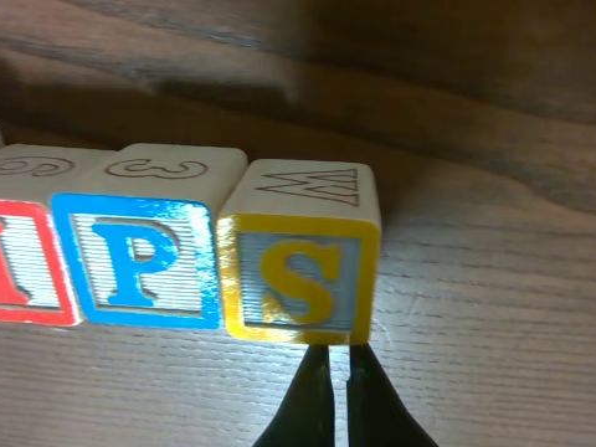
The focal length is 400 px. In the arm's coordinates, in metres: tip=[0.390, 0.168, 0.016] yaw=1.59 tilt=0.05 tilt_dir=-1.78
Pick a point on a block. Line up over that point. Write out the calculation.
Block: at (298, 221)
Where the gripper would land: (330, 306)
Gap right in the image ≈ -0.005 m
Gap up in the image ≈ 0.040 m
Image right, in the arm's axes = (cos(yaw), sin(yaw)) = (cos(1.59), sin(1.59)) = (-0.019, 1.000)
Image up, in the arm's axes = (-sin(yaw), cos(yaw)) = (-1.000, -0.019)
Move = gap right × image right + gap up × image up = -0.005 × (-0.019, 1.000) + 0.040 × (-1.000, -0.019) = (-0.040, -0.006) m
Goal = tip + move = (0.390, 0.168) + (-0.040, -0.006) = (0.350, 0.162) m
Length of the move = √((-0.040)² + (-0.006)²) = 0.040 m
Lined up before moving (within 0.02 m)? 0.040 ≥ 0.02, so no
